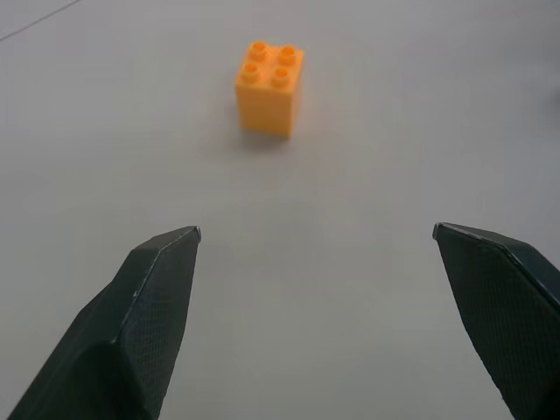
depth of the point at [187, 283] - 9 cm
nearer the camera, the yellow-orange cube near [269, 75] or the point at [512, 391] - The point at [512, 391]
point-to-point distance the point at [149, 283]–the yellow-orange cube near [269, 75] - 15 cm
point-to-point distance the point at [547, 269]–the point at [521, 381] - 2 cm
